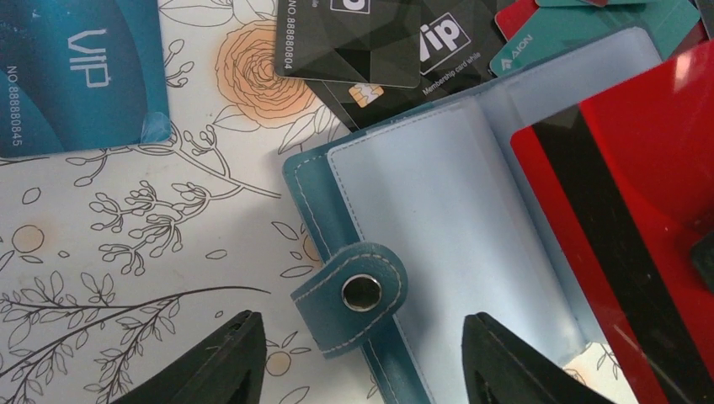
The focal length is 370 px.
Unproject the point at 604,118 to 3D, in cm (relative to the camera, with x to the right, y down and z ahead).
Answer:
(5.7, -1.9, 8.4)

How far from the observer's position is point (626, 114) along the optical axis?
0.268 feet

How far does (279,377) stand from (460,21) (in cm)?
14.7

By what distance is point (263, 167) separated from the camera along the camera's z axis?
0.128 meters

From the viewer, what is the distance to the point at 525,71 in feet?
0.409

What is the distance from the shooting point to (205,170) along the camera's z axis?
125 mm

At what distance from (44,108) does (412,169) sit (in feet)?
0.406

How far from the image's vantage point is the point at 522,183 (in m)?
0.126

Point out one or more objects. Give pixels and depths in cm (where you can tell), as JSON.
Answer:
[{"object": "blue VIP card", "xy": [75, 77], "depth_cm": 12.3}, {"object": "teal AION card", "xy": [589, 34]}, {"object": "red card", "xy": [641, 194], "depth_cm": 8.5}]

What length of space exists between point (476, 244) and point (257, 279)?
0.074 meters

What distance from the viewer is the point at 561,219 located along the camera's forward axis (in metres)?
0.097

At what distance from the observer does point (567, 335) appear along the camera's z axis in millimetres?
124

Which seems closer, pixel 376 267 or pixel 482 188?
pixel 376 267

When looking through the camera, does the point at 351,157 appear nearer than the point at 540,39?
Yes

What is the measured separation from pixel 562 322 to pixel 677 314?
0.130 feet

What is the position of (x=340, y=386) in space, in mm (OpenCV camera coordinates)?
(-6, 63, 123)

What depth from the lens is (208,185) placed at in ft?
0.409

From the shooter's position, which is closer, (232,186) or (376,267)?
(376,267)
